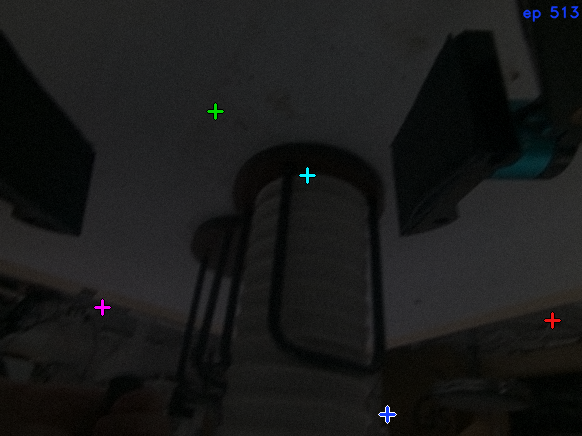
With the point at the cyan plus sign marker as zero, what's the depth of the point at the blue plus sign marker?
86.8 inches
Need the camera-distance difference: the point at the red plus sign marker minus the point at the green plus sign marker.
69.8 inches
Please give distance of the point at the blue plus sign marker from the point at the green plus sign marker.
104.2 inches
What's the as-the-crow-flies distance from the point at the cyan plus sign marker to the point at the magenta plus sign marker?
110.4 inches
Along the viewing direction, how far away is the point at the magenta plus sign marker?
104.4 inches
